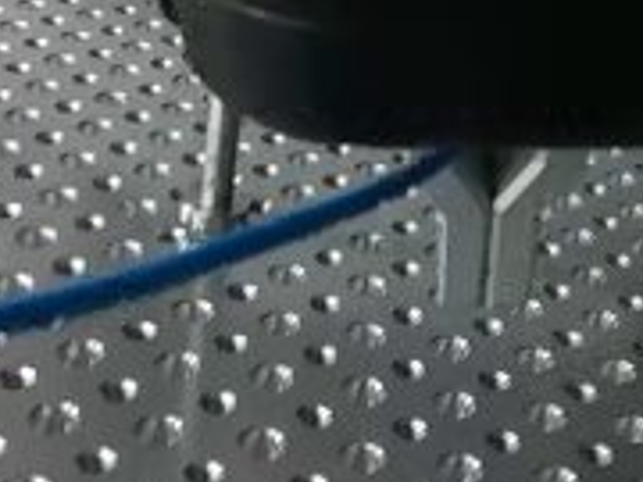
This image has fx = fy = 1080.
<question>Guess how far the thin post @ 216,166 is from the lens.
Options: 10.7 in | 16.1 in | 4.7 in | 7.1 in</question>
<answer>10.7 in</answer>
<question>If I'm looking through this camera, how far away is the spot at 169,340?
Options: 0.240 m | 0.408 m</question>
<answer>0.240 m</answer>
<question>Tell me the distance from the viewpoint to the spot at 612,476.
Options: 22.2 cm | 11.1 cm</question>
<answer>22.2 cm</answer>
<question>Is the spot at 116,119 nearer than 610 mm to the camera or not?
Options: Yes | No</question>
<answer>Yes</answer>
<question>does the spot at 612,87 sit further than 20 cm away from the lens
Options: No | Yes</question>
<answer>No</answer>
